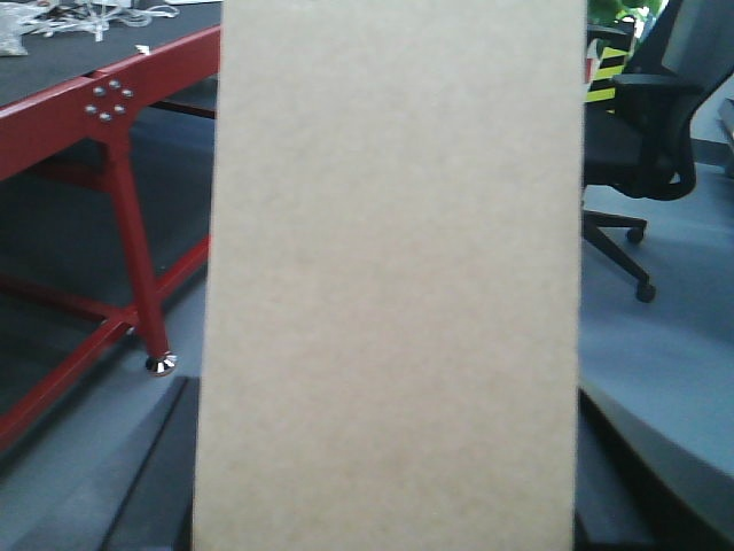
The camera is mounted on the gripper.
Estimate how far the spot at pixel column 61, row 321 lies from the cardboard box located at column 390, row 263 in the physical scene. (Unit: millimetres)
Answer:
approx. 1544 millimeters
Report the point-to-point distance between the spot at pixel column 330, row 447 and the spot at pixel column 478, row 155. (Unit: millimetres)
Answer:
approx. 42 millimeters
Where along the depth axis is the cardboard box located at column 390, row 263, counting from the camera (millimetres)?
Answer:
approx. 73 millimeters
If I'm looking through this camera, how far away is the spot at pixel column 442, row 35 (millimetres)?
Answer:
approx. 75 millimeters
What is the distance between the camera and the spot at pixel column 478, row 155 (millimetres)?
Answer:
approx. 74 millimeters
I want to know how far the spot at pixel column 442, row 35 is from the spot at pixel column 224, row 474. (Unit: millimetres)
Answer:
approx. 65 millimeters
Has the spot at pixel column 500, row 451 got more than 50 millimeters of space between it and the camera? True or false?
Answer:
true
